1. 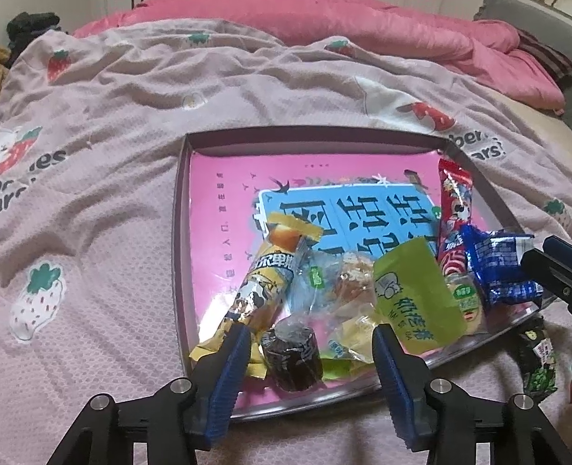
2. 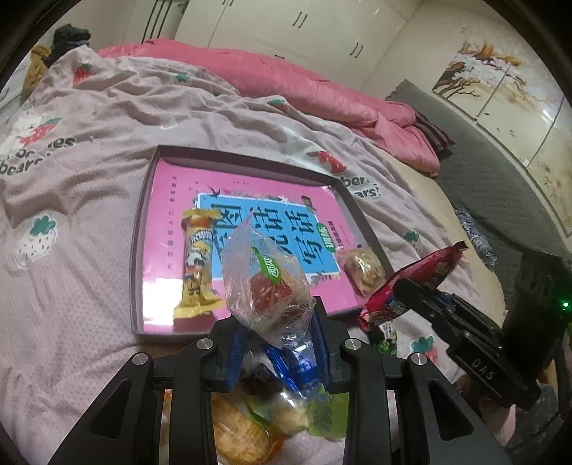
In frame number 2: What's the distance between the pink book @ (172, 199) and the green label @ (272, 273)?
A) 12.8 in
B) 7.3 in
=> B
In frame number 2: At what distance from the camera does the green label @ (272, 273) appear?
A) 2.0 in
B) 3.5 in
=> B
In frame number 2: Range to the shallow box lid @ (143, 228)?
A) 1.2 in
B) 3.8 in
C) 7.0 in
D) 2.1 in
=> C
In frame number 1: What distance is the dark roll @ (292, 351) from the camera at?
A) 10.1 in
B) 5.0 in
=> B
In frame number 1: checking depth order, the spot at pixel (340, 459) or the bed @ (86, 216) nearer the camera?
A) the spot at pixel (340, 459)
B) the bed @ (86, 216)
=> A
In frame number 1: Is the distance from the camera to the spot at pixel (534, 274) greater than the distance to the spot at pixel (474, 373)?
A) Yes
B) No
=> B
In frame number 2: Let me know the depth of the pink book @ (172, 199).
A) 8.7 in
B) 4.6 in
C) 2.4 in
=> A
